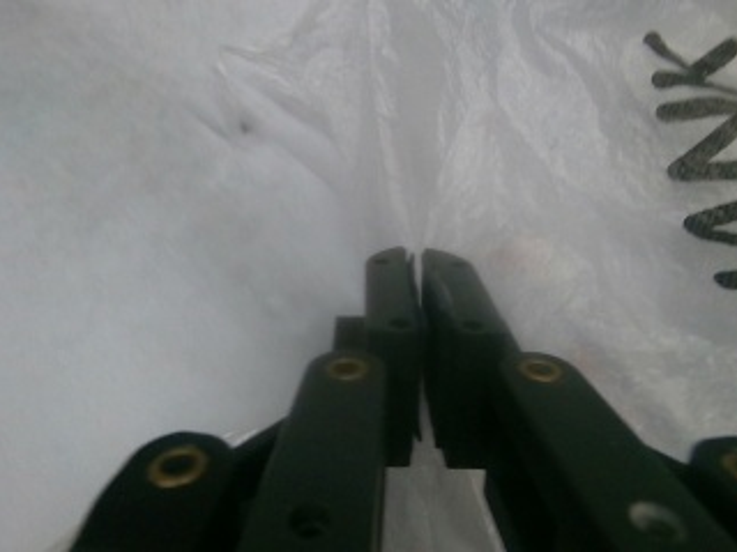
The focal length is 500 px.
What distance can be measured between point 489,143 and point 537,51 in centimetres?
4.4

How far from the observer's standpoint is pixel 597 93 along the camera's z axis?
0.157 meters

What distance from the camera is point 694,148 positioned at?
0.481 ft

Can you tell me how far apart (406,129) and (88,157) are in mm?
93

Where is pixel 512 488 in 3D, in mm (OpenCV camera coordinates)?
(20, 29, 68)

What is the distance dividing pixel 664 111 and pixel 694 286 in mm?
60

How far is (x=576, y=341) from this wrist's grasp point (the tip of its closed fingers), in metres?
0.045

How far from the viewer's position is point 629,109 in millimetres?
154

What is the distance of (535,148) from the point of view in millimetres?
146

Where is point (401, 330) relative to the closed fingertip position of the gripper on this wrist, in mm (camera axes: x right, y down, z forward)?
(-5, 2, -34)

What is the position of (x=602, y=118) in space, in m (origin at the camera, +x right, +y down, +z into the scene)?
(0.072, -0.049, 0.153)

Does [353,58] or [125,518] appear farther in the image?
[353,58]

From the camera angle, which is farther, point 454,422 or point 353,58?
point 353,58

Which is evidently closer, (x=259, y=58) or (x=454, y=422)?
(x=454, y=422)

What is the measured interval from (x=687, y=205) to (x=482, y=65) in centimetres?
7.5

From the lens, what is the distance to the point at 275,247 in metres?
0.124

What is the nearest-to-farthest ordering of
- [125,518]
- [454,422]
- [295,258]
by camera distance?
[125,518] < [454,422] < [295,258]

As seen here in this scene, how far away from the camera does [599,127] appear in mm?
151

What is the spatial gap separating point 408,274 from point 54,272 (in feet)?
0.321

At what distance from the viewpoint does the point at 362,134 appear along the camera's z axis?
0.461 ft

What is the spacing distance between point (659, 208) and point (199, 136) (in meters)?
0.131

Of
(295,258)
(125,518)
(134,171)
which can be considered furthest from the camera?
(134,171)

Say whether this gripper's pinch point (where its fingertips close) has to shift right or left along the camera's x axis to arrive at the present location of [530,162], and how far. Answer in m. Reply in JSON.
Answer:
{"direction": "right", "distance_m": 0.037}

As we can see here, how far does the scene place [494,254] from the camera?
130mm

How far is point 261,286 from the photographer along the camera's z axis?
117 millimetres

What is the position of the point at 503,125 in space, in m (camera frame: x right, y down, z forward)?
(0.040, -0.045, 0.150)

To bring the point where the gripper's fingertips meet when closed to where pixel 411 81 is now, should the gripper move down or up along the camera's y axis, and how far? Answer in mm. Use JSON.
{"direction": "up", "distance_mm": 66}
